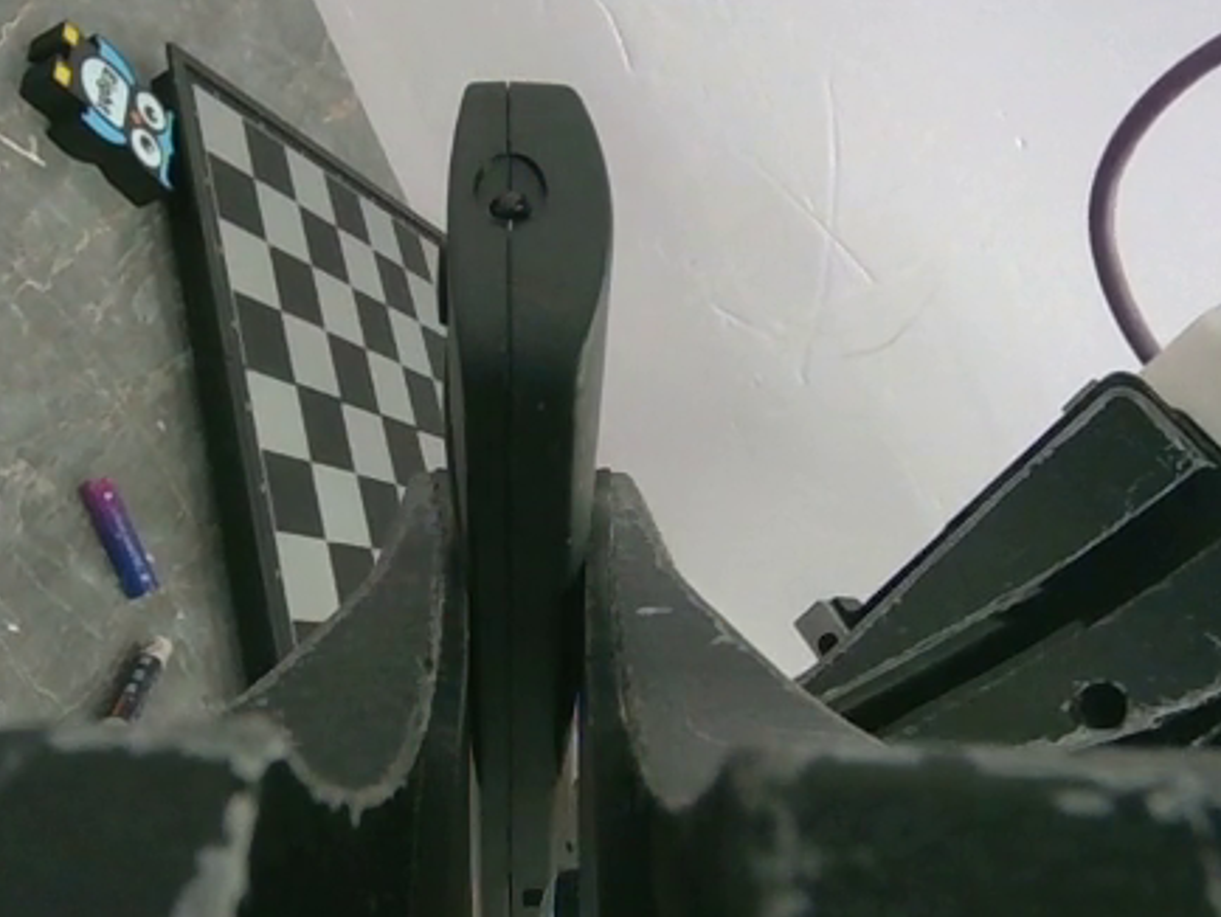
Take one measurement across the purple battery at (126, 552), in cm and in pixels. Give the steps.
Actual span ~ 4.4 cm
Edges: (92, 479), (145, 593)
Span in the image = sqrt((145 - 92)**2 + (593 - 479)**2) = 126 px
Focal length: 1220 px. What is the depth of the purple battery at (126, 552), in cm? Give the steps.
Distance = focal length * actual span / span in the image = 1220 * 4.4 / 126 = 42.6 cm
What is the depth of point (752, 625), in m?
0.840
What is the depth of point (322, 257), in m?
0.608
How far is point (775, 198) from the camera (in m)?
0.782
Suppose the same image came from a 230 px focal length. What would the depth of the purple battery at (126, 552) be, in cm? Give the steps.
Distance = focal length * actual span / span in the image = 230 * 4.4 / 126 = 8.0 cm
